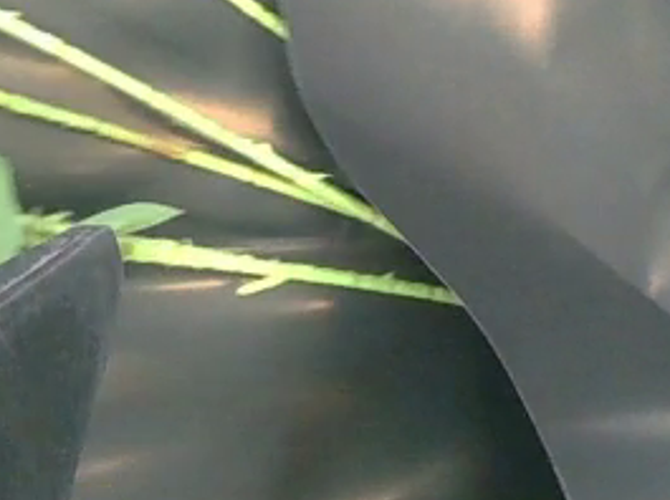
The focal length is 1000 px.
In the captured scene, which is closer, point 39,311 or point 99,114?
point 39,311

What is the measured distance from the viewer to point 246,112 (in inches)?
12.35

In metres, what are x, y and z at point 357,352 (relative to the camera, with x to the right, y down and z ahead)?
(0.008, 0.034, 0.340)

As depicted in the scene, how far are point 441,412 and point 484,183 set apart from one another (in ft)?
0.268

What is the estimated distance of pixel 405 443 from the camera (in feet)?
1.156

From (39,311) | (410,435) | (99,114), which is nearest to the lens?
(39,311)

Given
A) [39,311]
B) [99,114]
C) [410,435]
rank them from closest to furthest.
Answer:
1. [39,311]
2. [99,114]
3. [410,435]

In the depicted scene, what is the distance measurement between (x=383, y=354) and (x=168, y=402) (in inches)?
2.83

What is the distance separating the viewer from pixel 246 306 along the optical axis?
1.078ft

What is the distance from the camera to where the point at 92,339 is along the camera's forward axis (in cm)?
14.6

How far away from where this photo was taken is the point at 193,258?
0.318 meters

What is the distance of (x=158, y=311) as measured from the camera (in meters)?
0.324

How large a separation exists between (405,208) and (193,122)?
2.92 inches

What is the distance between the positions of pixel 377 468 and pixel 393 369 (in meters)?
0.036

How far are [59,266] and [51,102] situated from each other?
0.182 meters

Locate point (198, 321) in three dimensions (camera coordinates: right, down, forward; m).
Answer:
(-0.043, 0.022, 0.327)

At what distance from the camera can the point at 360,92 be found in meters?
0.321

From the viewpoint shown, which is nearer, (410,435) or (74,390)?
(74,390)

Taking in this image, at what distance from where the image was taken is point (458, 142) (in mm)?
332

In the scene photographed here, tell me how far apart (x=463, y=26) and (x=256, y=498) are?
0.173m

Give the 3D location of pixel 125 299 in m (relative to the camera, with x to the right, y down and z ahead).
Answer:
(-0.065, 0.015, 0.321)

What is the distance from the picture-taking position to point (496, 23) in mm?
326
